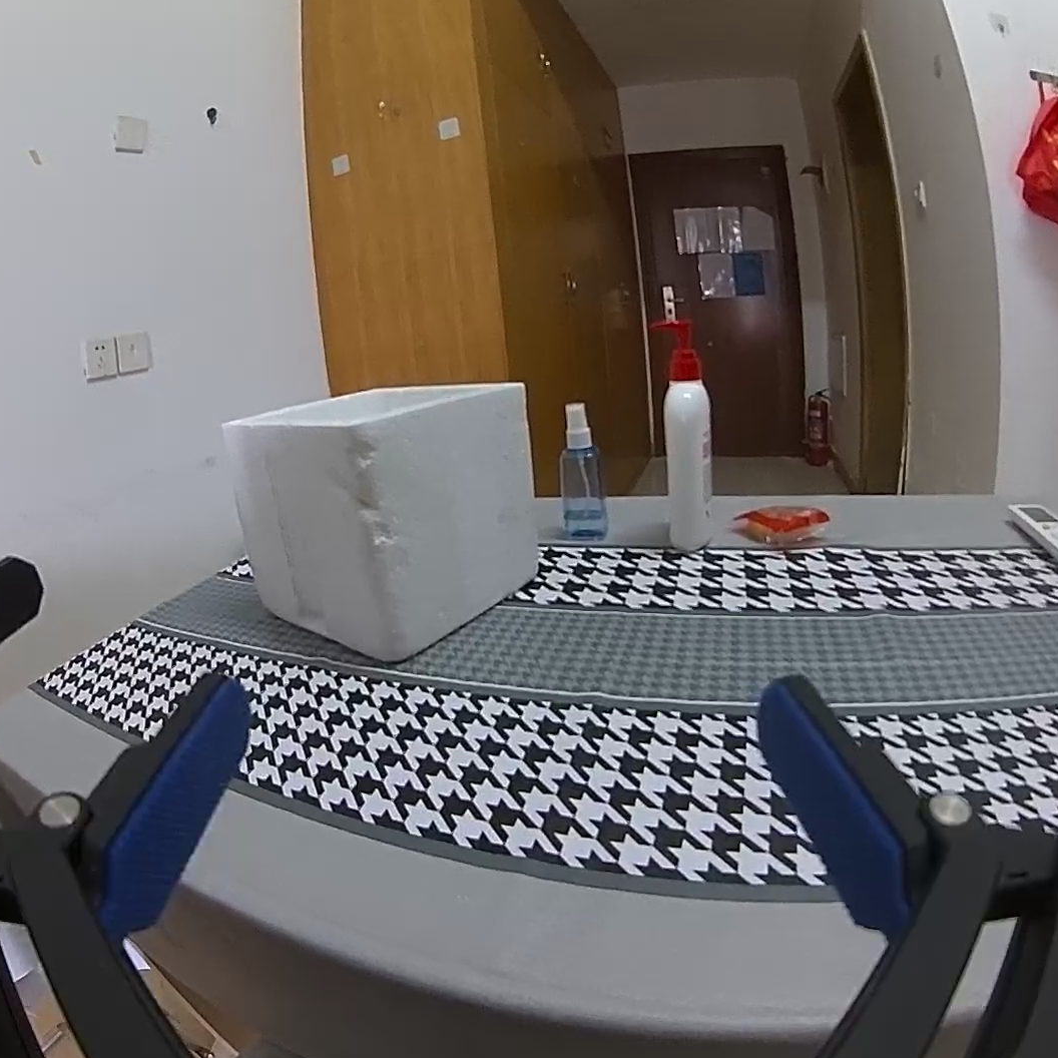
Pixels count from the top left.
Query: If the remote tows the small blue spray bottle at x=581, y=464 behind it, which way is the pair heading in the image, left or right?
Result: right
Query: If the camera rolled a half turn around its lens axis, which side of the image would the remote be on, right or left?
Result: left
